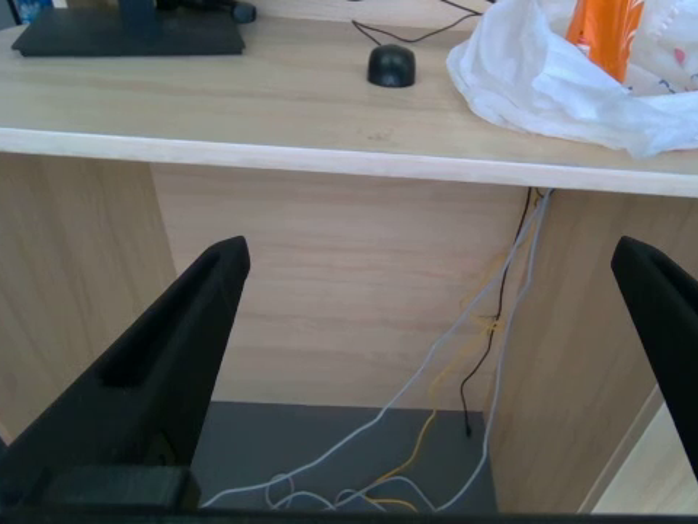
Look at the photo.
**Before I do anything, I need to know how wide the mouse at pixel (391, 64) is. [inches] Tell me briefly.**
Around 1.9 in, I'd say.

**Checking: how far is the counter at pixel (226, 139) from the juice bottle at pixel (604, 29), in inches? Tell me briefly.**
About 14.2 in, straight-line.

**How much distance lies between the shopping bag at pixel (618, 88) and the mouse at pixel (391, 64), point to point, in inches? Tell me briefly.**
Best guess: 9.7 in.

